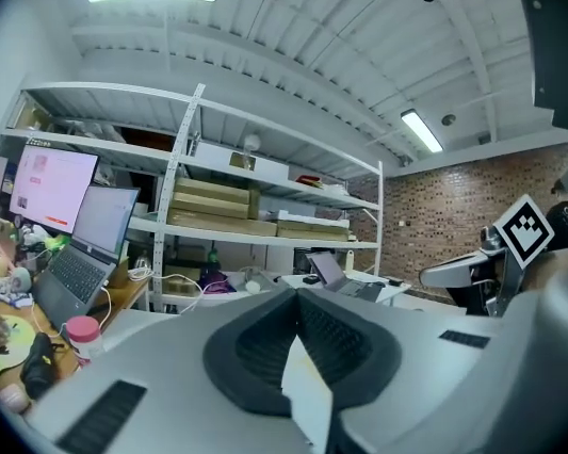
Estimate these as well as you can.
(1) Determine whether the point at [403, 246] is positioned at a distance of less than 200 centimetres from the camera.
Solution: no
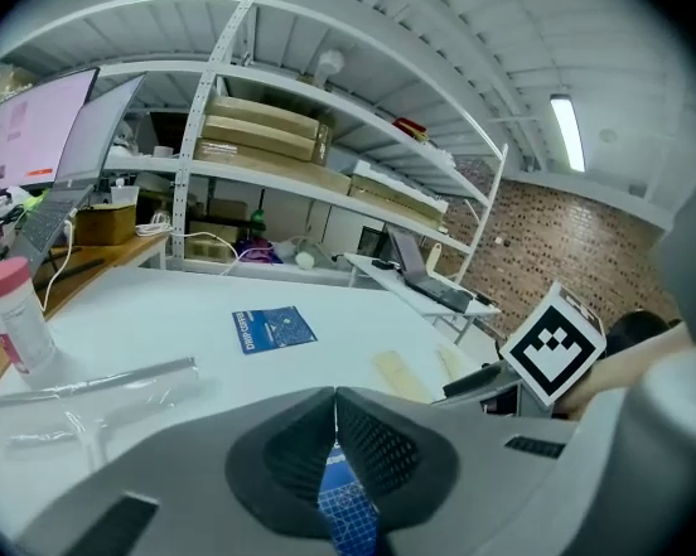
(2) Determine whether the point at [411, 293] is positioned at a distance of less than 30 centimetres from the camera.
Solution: no
